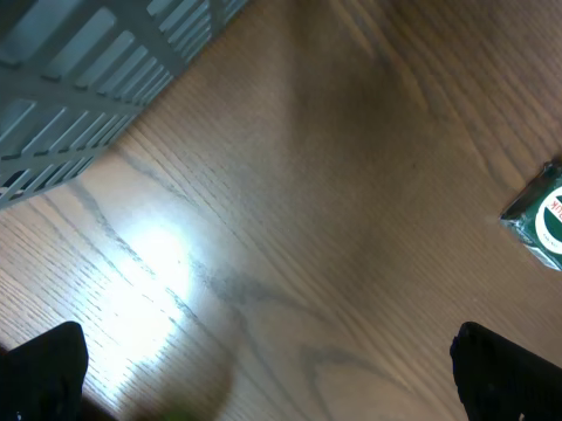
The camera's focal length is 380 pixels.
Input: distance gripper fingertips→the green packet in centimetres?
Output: Estimated at 31.4 cm.
